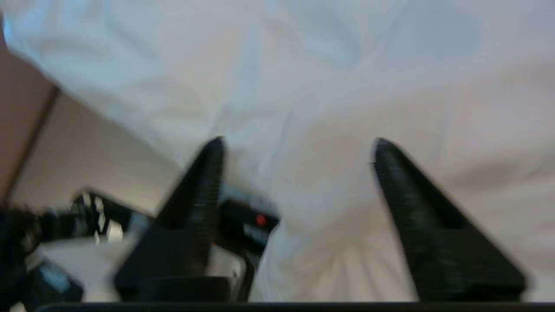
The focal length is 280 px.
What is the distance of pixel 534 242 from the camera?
275 millimetres

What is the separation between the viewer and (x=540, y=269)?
27.6 centimetres

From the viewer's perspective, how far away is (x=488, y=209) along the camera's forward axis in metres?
0.29
